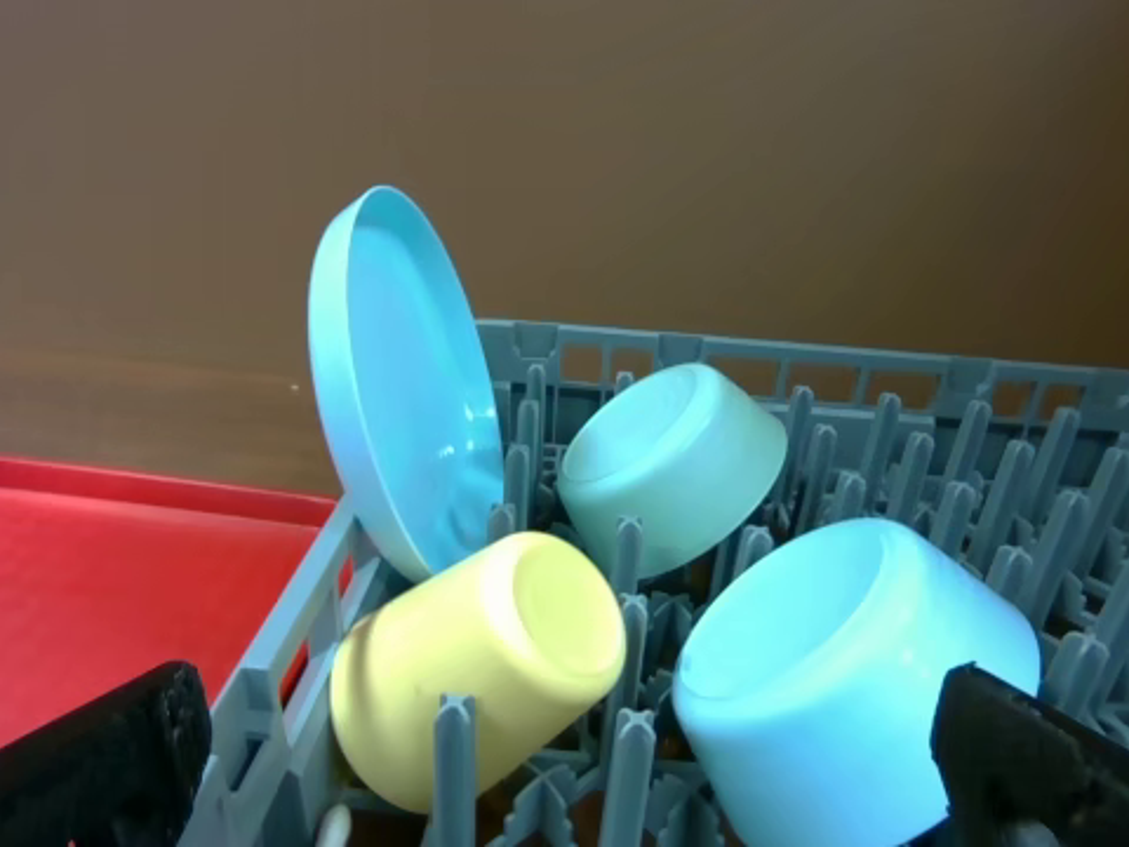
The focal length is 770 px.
What is the position of the yellow cup in centimeters, measured from the camera along the axes x right, y down, z forward?

(-2.0, 6.1, 21.9)

